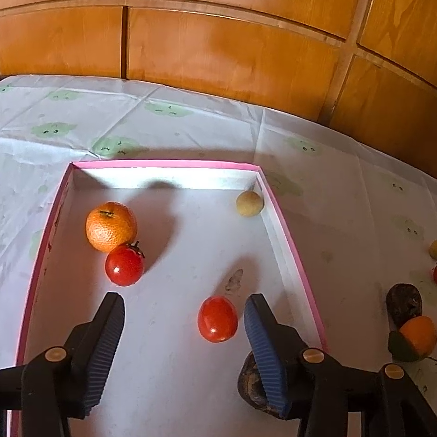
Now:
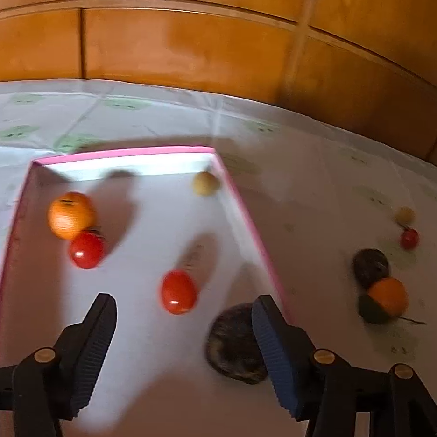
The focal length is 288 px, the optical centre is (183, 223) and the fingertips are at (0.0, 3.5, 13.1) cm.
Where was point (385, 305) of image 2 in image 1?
[415, 344]
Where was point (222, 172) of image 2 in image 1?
[266, 192]
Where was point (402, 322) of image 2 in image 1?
[428, 362]
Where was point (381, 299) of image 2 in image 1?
[412, 337]
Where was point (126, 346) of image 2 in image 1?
[157, 370]
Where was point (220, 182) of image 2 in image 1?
[264, 203]
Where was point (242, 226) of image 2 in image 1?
[283, 252]
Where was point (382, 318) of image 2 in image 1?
[411, 356]
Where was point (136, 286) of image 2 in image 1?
[172, 308]
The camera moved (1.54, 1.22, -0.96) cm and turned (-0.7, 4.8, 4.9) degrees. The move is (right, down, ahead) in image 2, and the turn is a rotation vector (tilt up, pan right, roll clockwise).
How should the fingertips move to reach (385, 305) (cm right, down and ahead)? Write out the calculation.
Same point in image 1: (415, 344)
Lens distortion: too large to triangulate
Estimated depth ≈ 18.4 cm
Right of the camera ≈ 16.4 cm
Down from the camera ≈ 6.6 cm
Offset = (right, down, depth) − fingertips = (16.4, 6.6, 18.4) − (0.0, 3.5, 13.1) = (16.4, 3.1, 5.3) cm
Between the fingers? no
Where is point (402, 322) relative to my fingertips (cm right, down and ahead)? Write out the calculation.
Same point in image 1: (428, 362)
Lens distortion: too large to triangulate
Estimated depth ≈ 20.4 cm
Right of the camera ≈ 21.0 cm
Down from the camera ≈ 9.5 cm
Offset = (right, down, depth) − fingertips = (21.0, 9.5, 20.4) − (0.0, 3.5, 13.1) = (21.0, 6.0, 7.3) cm
Between the fingers? no
